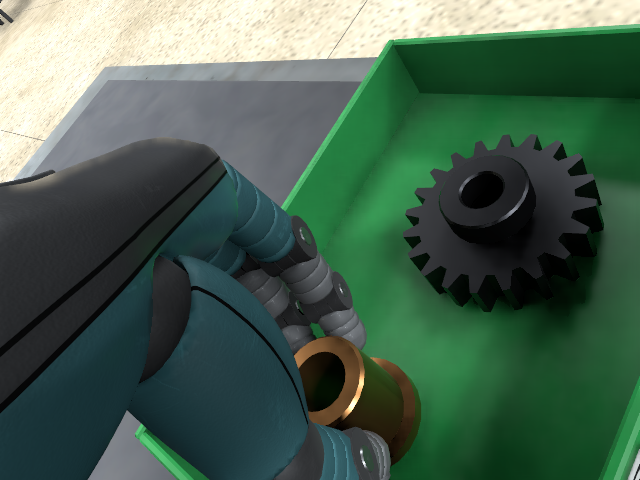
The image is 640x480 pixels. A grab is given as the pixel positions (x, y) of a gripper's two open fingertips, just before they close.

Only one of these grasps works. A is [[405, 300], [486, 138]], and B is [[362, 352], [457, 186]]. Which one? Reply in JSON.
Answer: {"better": "A", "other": "finger_hits_object"}

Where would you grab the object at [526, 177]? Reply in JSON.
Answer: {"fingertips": [[400, 271], [610, 161]]}

